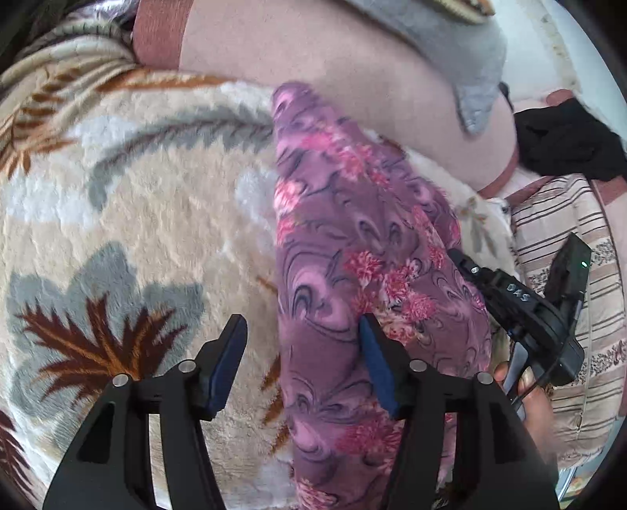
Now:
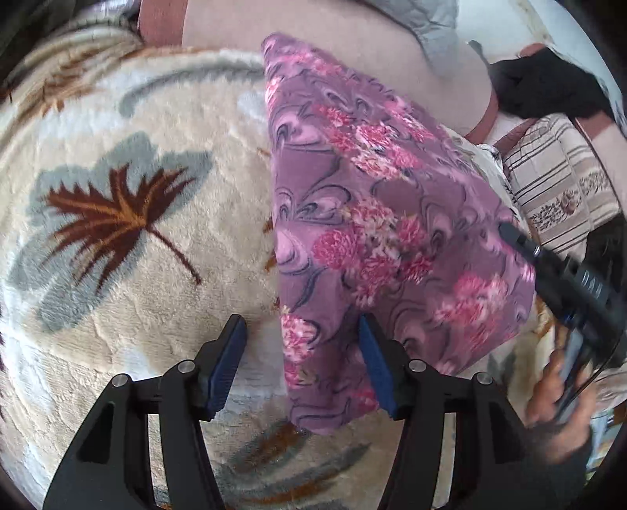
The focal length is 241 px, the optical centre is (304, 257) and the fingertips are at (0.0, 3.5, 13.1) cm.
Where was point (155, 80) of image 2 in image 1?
[135, 140]
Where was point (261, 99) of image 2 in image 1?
[265, 186]
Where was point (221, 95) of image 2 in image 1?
[214, 177]
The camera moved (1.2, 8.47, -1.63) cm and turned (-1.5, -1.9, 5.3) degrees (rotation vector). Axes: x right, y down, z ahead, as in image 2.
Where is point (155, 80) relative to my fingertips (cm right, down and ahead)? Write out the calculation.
Same point in image 1: (135, 140)
Lens distortion: too large to triangulate
Depth by eye ~ 14.0 cm
Right of the camera ~ -13.3 cm
Down from the camera ~ -15.8 cm
Offset = (right, down, depth) - fingertips = (-13.3, -15.8, 14.0) - (0.0, 3.5, 13.1) = (-13.3, -19.3, 0.9) cm
Between the fingers? no
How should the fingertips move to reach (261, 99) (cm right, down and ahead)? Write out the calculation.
Same point in image 1: (265, 186)
Lens distortion: too large to triangulate
Depth by eye ~ 17.1 cm
Right of the camera ~ -3.7 cm
Down from the camera ~ -13.5 cm
Offset = (right, down, depth) - fingertips = (-3.7, -13.5, 17.1) - (0.0, 3.5, 13.1) = (-3.7, -17.0, 4.0) cm
Between the fingers? no
